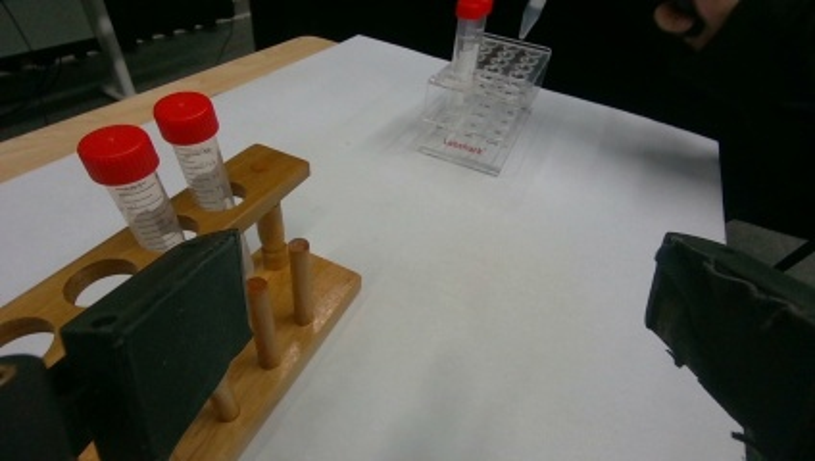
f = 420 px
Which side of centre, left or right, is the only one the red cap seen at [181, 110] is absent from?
right

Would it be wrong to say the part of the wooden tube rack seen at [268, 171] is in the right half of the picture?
yes

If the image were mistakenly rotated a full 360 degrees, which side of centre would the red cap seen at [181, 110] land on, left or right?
left

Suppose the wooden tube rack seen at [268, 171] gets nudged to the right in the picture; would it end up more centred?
yes

